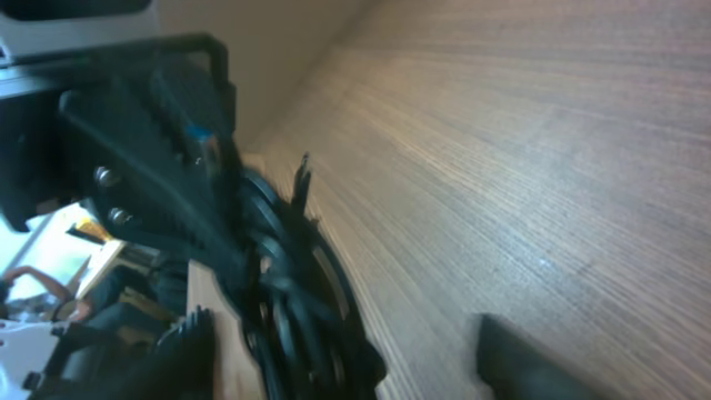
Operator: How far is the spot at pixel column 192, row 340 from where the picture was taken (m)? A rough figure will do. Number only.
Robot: 0.08
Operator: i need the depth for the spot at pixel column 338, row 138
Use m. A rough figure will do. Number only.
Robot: 0.53
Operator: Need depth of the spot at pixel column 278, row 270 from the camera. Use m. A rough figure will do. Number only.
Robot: 0.10
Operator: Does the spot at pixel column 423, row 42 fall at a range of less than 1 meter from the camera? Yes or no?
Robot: yes
